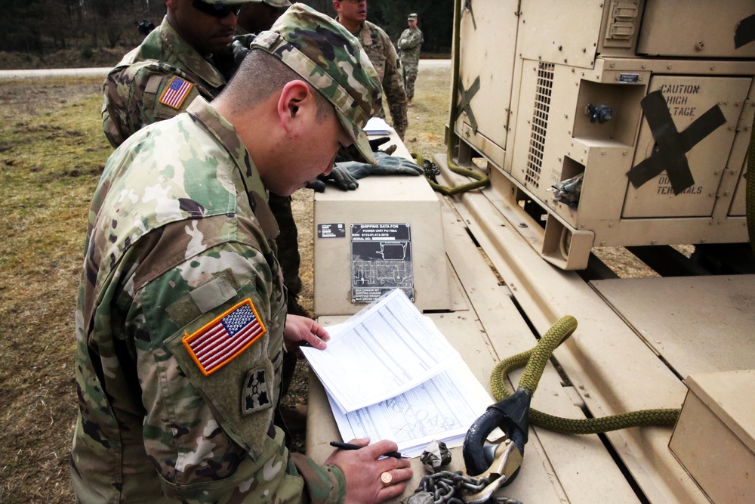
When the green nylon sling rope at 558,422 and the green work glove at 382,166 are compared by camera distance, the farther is the green work glove.
